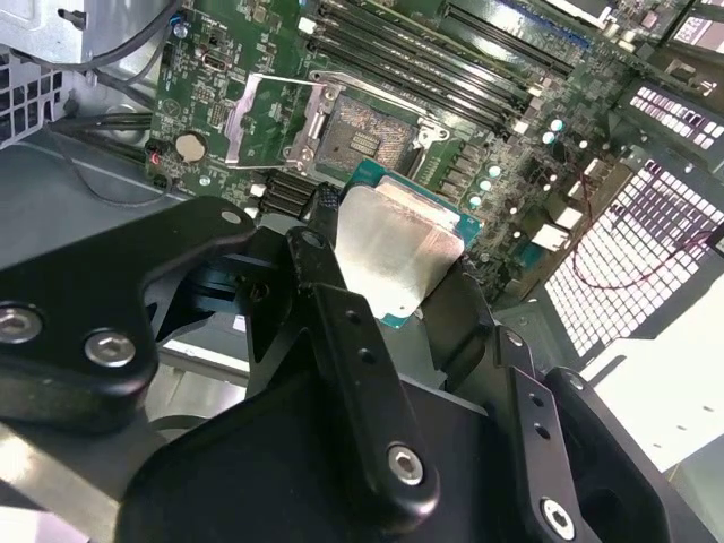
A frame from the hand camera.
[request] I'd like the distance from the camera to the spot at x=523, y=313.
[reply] 32.9cm or so.
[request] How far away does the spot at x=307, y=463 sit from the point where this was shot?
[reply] The spot at x=307, y=463 sits about 6.4cm away.
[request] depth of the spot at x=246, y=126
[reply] I'd say 31.1cm.
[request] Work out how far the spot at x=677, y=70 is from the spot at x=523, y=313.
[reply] About 17.4cm, straight-line.
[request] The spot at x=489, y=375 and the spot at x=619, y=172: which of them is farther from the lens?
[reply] It's the spot at x=619, y=172.
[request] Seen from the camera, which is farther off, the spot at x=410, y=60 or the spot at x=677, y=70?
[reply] Looks like the spot at x=410, y=60.
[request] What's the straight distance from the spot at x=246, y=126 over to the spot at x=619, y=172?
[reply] 25.6cm or so.
